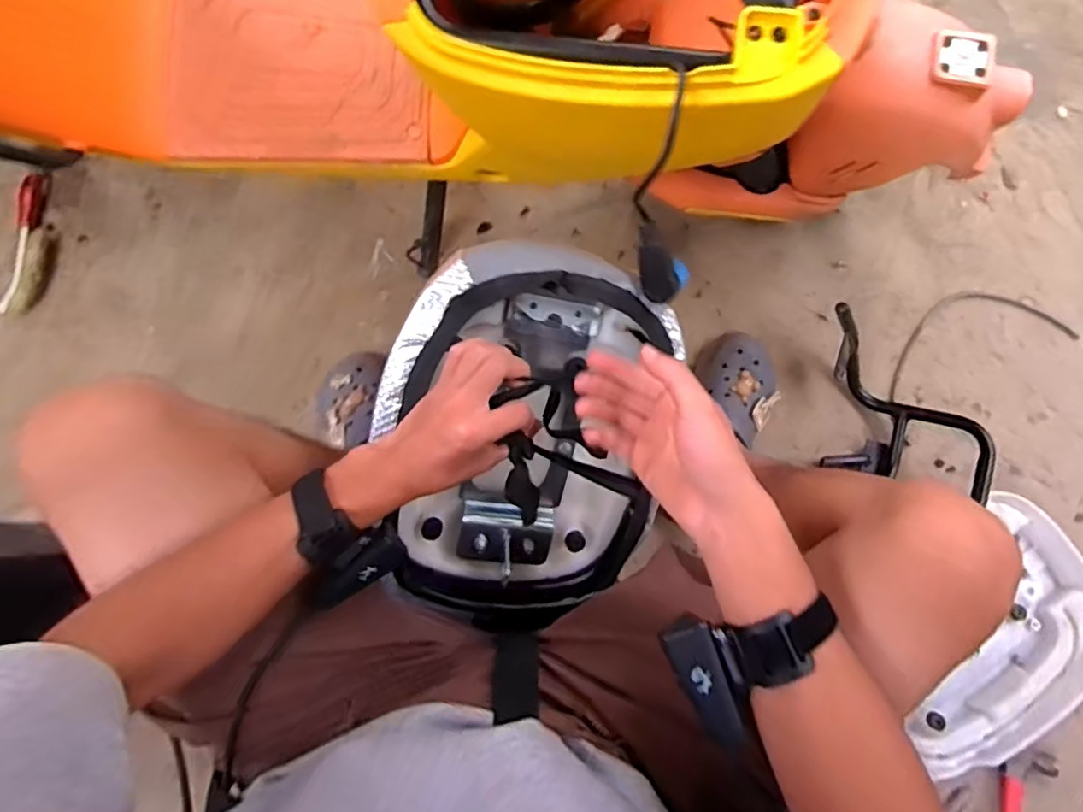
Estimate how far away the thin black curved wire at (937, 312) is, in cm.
90.8
